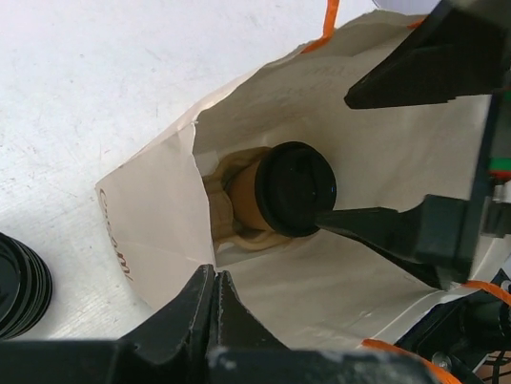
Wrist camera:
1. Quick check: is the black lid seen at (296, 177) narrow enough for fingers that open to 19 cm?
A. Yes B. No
A. Yes
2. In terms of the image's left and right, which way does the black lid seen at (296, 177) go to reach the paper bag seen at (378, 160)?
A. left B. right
B. right
